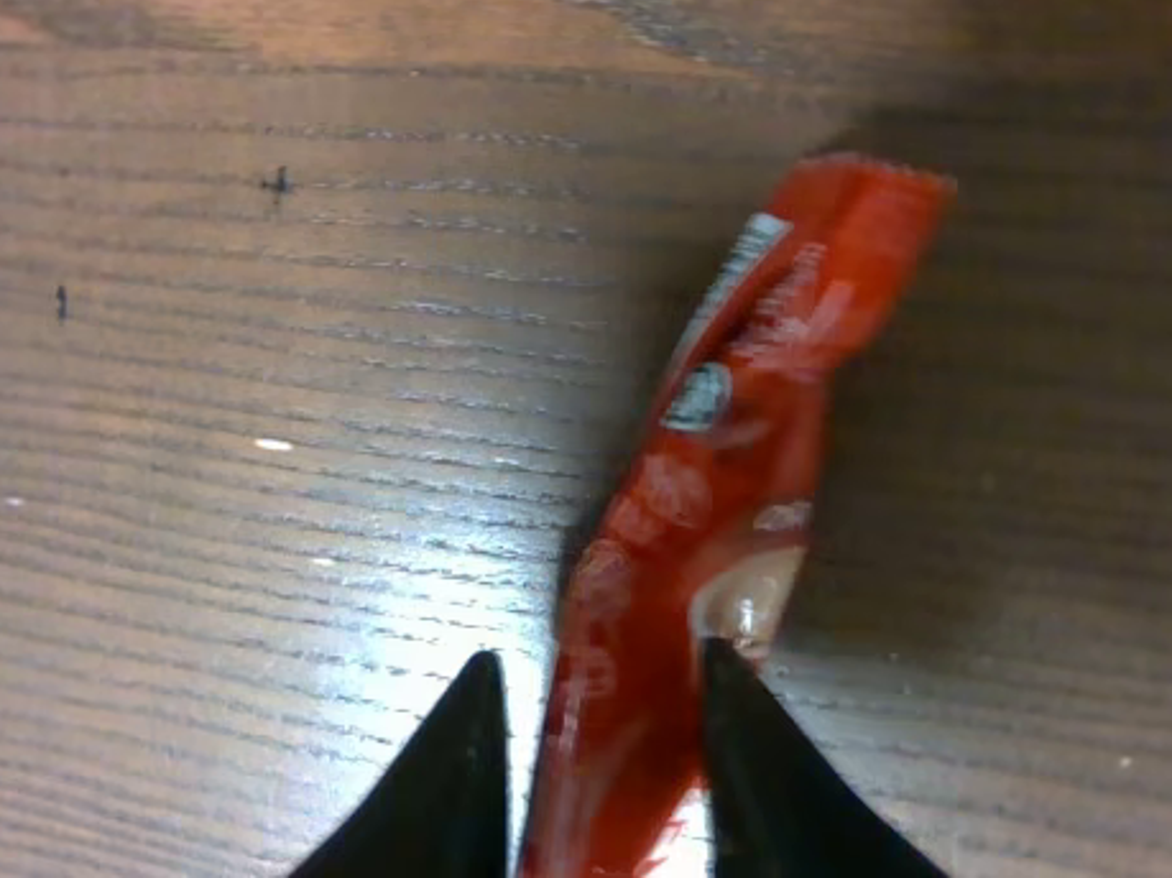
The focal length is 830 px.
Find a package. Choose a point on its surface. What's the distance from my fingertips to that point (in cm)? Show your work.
Where the fingertips would meet: at (580, 719), depth ≈ 9.5 cm
Package: at (688, 562), depth ≈ 9.2 cm
Forward = object depth - fingertip depth = 9.2 - 9.5 = -0.3 cm
Right of the fingertips ≈ 1.2 cm
Down from the fingertips ≈ -1.9 cm
Straight-line distance = sqrt(forward^2 + right^2 + down^2) = sqrt((-0.3)^2 + 1.2^2 + (-1.9)^2) = 2.3 cm
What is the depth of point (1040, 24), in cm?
9.4
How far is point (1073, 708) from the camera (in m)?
0.101
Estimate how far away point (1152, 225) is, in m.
0.094
